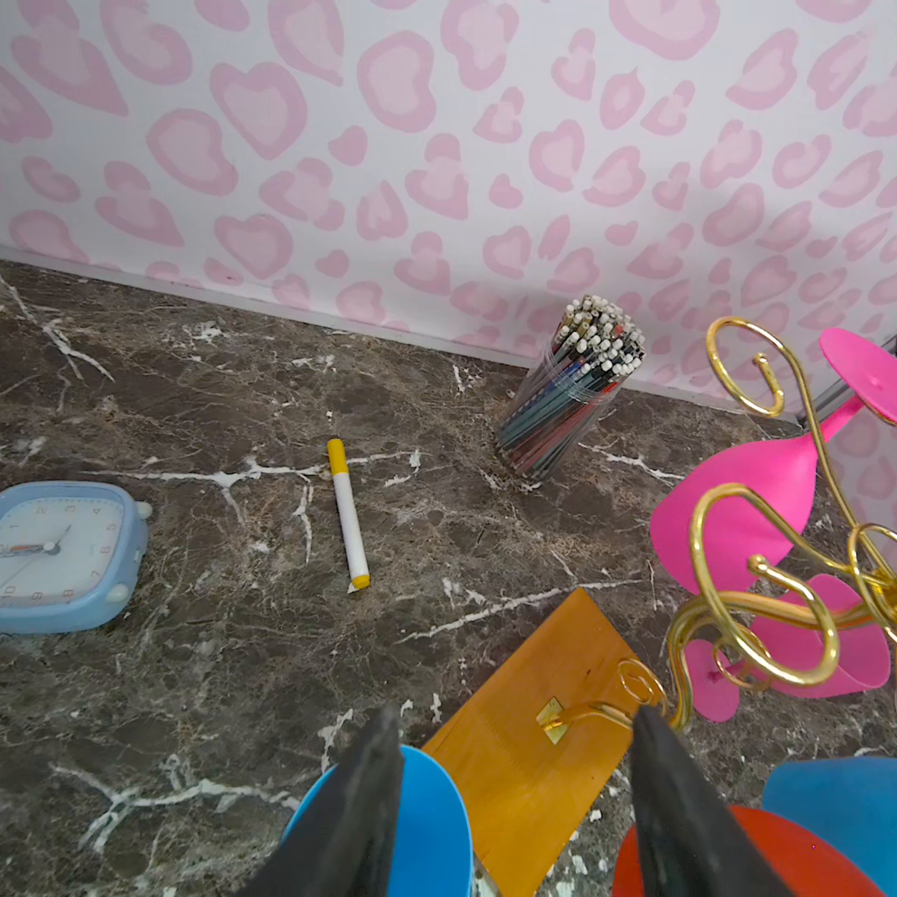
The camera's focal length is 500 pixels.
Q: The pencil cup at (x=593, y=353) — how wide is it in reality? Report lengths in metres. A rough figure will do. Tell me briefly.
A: Approximately 0.08 m.
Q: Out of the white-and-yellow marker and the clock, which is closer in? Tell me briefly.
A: Pretty sure it's the clock.
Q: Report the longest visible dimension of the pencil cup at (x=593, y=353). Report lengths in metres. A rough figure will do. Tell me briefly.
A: I'd put the pencil cup at (x=593, y=353) at 0.20 m.
